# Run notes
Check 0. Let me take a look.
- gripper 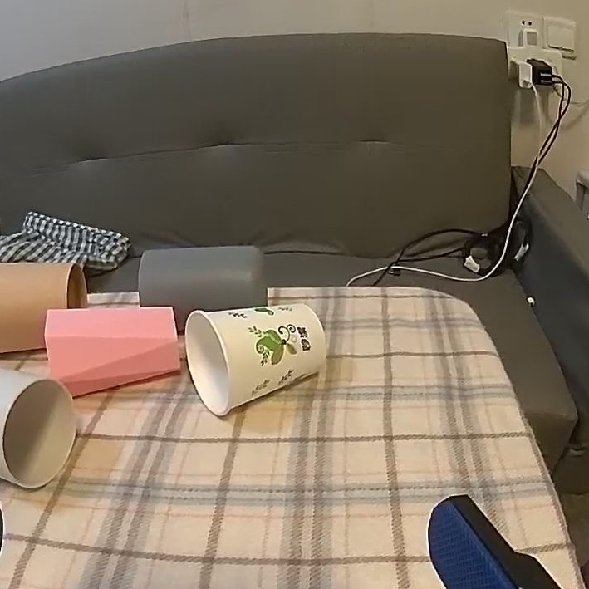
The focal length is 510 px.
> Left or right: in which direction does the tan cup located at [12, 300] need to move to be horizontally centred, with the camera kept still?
right
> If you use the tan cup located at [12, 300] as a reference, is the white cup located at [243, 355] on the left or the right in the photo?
right
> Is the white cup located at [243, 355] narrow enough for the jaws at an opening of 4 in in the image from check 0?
Yep.
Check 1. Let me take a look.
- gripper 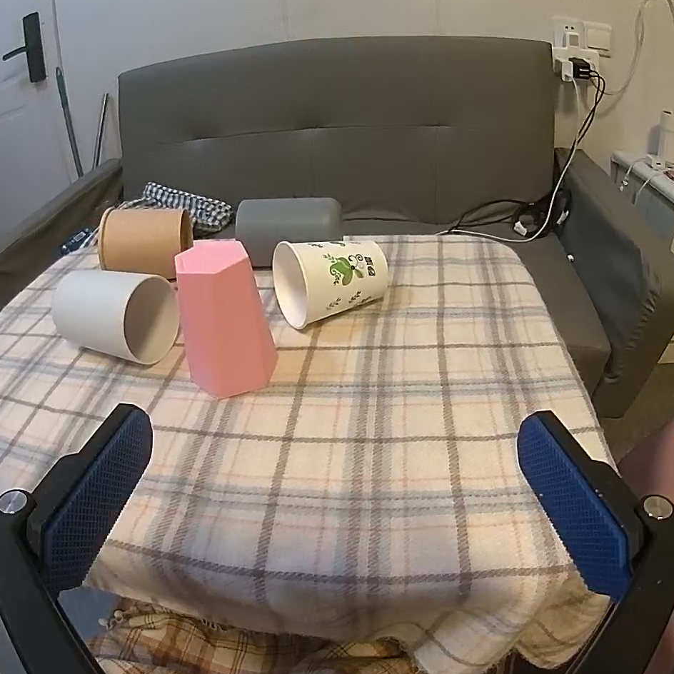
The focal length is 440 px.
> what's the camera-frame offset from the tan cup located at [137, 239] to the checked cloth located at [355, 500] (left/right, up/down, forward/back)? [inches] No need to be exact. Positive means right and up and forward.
8, -6, -7
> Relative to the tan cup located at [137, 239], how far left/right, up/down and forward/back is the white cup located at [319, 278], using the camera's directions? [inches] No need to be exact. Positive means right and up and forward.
7, -2, -3
